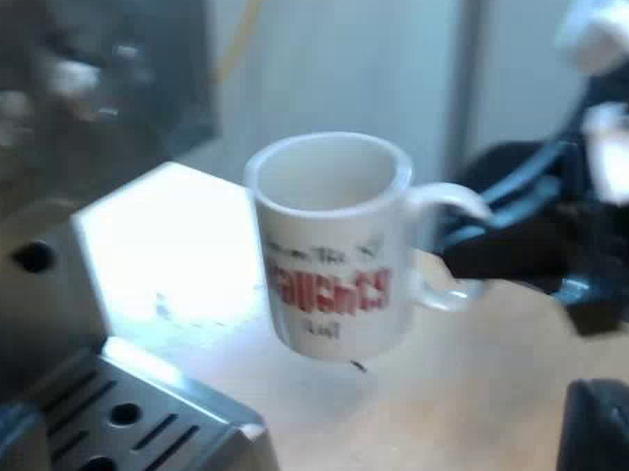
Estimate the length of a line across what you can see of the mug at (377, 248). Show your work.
Real size ≈ 11.1 cm
Endpoints: (356, 133), (395, 343)
Size in pixels = sqrt((395 - 356)^2 + (343 - 133)^2) = 214 px
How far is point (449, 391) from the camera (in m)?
0.570
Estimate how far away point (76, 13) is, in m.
0.286
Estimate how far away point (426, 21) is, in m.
1.265
